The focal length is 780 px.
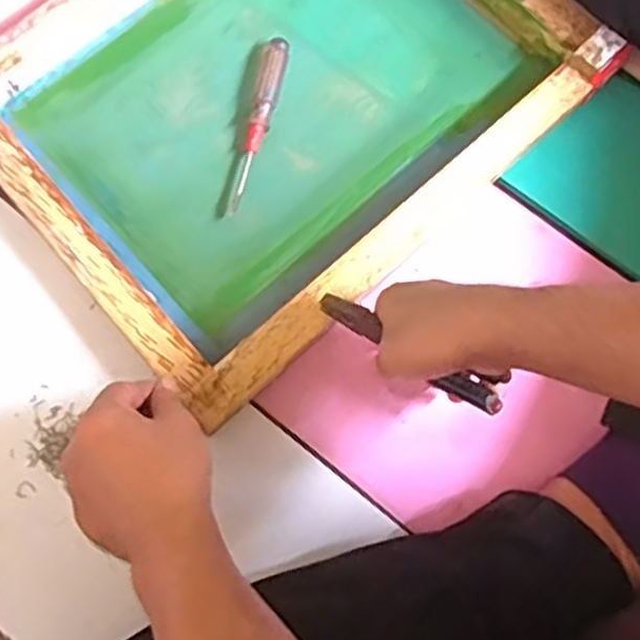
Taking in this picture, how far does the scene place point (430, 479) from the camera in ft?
1.984

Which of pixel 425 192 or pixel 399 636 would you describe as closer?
pixel 399 636

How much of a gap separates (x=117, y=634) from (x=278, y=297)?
274mm

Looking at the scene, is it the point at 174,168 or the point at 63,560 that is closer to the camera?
the point at 63,560

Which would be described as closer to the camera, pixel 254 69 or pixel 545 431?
pixel 545 431

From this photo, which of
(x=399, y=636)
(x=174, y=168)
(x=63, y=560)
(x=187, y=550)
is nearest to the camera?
(x=187, y=550)

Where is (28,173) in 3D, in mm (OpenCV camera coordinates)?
(-232, -117, 609)

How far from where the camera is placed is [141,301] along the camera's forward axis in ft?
1.950

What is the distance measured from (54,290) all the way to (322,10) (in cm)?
33.9

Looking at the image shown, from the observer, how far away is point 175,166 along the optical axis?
0.647 meters

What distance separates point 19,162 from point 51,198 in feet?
0.134

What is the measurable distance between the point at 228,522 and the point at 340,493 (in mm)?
86

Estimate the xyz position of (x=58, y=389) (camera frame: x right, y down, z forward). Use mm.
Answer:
(-206, 54, 614)

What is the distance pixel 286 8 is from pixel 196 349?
1.046 feet

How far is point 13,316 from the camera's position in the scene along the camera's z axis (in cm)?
62.8

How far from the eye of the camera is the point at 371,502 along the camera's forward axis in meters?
0.601

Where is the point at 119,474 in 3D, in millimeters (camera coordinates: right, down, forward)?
(-117, 89, 458)

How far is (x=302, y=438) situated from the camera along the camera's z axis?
611mm

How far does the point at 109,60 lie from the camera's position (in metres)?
0.672

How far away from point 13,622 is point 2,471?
107mm

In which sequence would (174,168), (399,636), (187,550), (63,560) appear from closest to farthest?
(187,550), (399,636), (63,560), (174,168)

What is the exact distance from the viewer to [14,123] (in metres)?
0.649

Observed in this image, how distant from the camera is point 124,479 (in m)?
0.458
